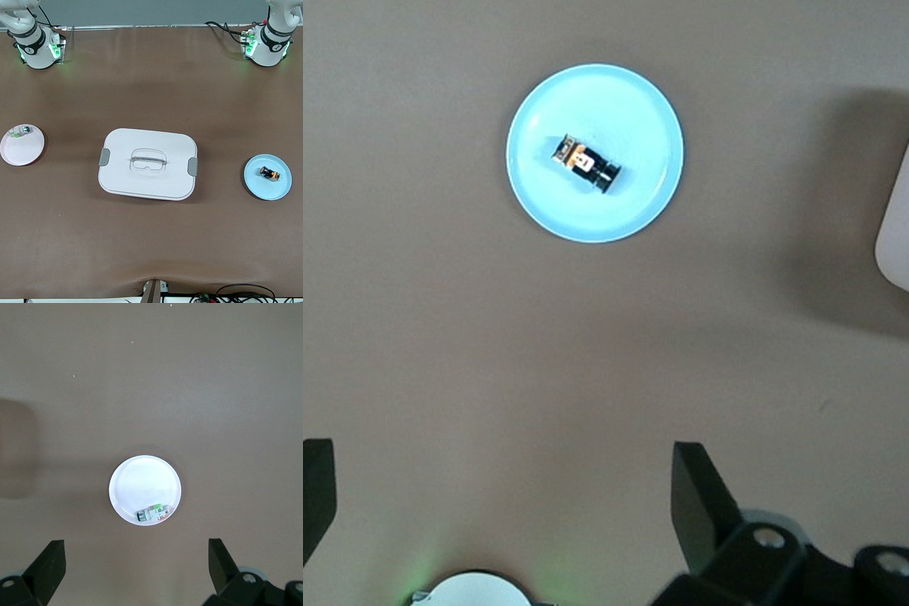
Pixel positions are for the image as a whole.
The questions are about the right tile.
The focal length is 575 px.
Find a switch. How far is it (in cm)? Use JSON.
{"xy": [587, 161], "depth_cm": 58.8}
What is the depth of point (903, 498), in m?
0.680
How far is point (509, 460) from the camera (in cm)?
69.2
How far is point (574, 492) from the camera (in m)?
0.697
